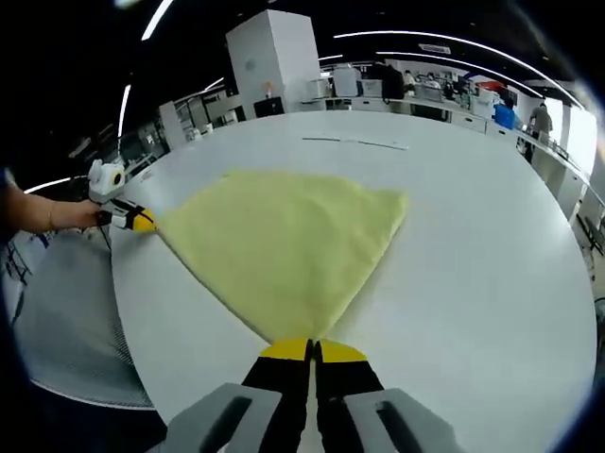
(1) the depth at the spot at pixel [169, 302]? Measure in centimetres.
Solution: 17.2 centimetres.
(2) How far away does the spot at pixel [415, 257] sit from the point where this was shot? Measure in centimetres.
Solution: 16.8 centimetres.
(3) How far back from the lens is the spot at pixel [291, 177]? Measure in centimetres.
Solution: 31.4 centimetres.
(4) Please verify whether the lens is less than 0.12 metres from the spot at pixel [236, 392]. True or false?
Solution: True.
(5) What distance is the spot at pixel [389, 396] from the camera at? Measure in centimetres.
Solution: 4.9 centimetres.
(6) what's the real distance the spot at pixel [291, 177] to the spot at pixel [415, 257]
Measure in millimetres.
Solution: 230 millimetres.
